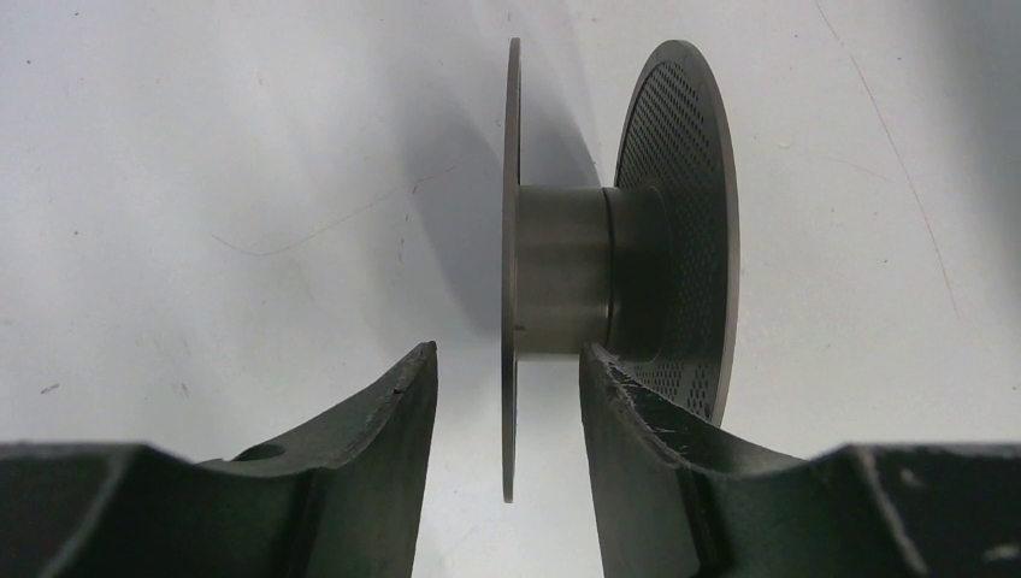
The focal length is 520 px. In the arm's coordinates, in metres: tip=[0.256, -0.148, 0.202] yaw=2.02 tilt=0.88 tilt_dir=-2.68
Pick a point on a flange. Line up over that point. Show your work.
Flange: at (621, 252)
Where the gripper would land: (517, 322)
Offset right in the image ≈ 0.042 m
Offset up in the image ≈ 0.034 m
Image right, in the arm's axes = (cos(yaw), sin(yaw)) = (cos(2.02), sin(2.02)) = (-0.434, 0.901)
Image up, in the arm's axes = (-sin(yaw), cos(yaw)) = (-0.901, -0.434)
Move = offset right * image right + offset up * image up = 0.042 * (-0.434, 0.901) + 0.034 * (-0.901, -0.434) = (-0.049, 0.023) m
Target = tip + move = (0.256, -0.148) + (-0.049, 0.023) = (0.207, -0.125) m
Length of the move = sqrt((-0.049)^2 + 0.023^2) = 0.054 m
Lined up to begin with (within 0.02 m)? 0.054 >= 0.02, so no
